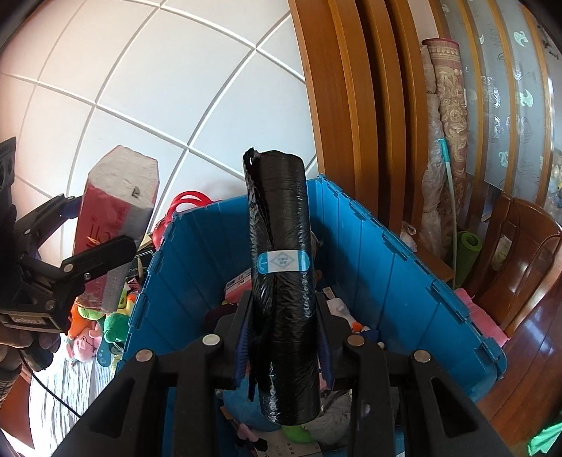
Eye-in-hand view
**Question:** What's the distance to the open blue plastic crate @ (402, 271) from the camera position?
A: 17.8 centimeters
B: 27.4 centimeters
**Answer:** B: 27.4 centimeters

**Question:** What's the distance to the surface at (422, 358) from the camera position?
A: 3.1 centimeters
B: 5.9 centimeters
C: 1.6 centimeters
D: 11.4 centimeters
**Answer:** B: 5.9 centimeters

**Question:** What's the distance to the surface at (376, 301) from the camera position?
A: 69.1 centimeters
B: 35.9 centimeters
**Answer:** B: 35.9 centimeters

**Question:** What's the distance to the surface at (247, 102) from the camera position?
A: 31.4 centimeters
B: 6.7 centimeters
C: 14.6 centimeters
D: 67.9 centimeters
**Answer:** D: 67.9 centimeters

**Question:** What's the distance to the surface at (312, 204) from the camera position?
A: 60.7 centimeters
B: 41.6 centimeters
**Answer:** A: 60.7 centimeters

**Question:** What's the distance to the surface at (329, 244) from the camera position?
A: 57.2 centimeters
B: 89.7 centimeters
C: 36.5 centimeters
**Answer:** A: 57.2 centimeters

